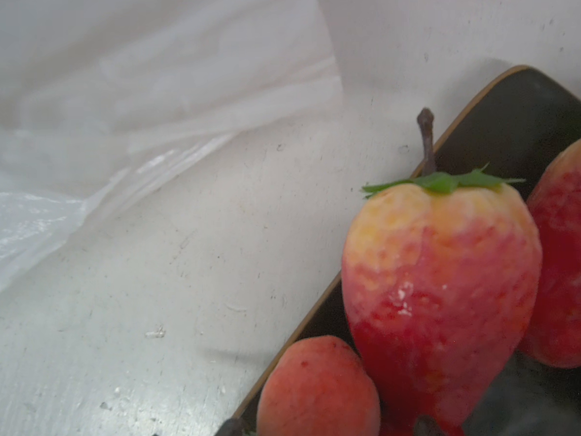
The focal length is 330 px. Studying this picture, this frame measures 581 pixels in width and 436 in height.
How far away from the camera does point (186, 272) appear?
0.14 meters

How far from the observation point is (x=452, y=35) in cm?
15.4

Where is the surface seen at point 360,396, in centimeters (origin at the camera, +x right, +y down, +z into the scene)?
(2.0, 4.8, 9.0)

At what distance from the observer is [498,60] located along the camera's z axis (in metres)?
0.15

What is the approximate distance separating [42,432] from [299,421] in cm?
12.1

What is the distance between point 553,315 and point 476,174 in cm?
5.0

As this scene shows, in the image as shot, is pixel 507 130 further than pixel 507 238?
Yes

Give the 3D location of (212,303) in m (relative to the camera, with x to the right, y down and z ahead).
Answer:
(-0.033, 0.035, 0.139)

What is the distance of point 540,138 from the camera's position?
130mm

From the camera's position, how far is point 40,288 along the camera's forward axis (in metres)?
0.14

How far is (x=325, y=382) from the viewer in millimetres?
90

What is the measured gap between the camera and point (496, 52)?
152 millimetres

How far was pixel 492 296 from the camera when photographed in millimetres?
79

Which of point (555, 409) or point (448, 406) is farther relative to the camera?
point (555, 409)

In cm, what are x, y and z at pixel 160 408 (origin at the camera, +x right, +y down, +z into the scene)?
(-5.5, 7.6, 13.3)

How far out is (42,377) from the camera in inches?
5.41

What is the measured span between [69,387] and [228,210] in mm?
98

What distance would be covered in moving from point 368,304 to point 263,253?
0.06m

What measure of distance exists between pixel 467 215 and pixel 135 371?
5.43 inches
